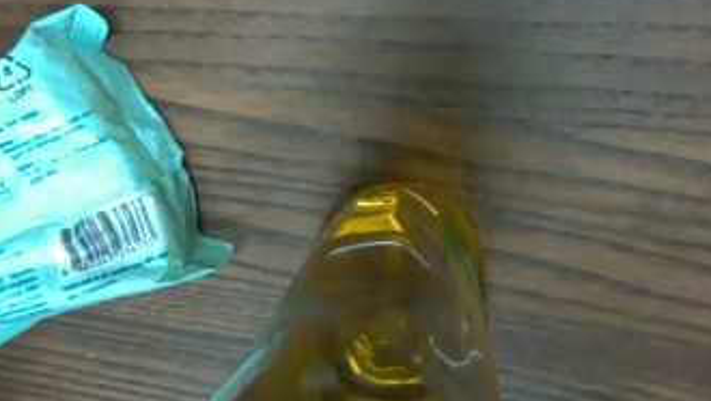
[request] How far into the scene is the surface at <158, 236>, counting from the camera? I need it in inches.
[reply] 7.2 in.
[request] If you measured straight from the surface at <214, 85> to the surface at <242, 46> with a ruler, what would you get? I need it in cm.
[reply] 1.3 cm.
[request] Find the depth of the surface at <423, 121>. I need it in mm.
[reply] 187 mm.
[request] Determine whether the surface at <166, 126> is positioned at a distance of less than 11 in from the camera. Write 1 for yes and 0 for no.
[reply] 1
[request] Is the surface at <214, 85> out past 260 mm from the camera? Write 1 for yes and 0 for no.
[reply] 0
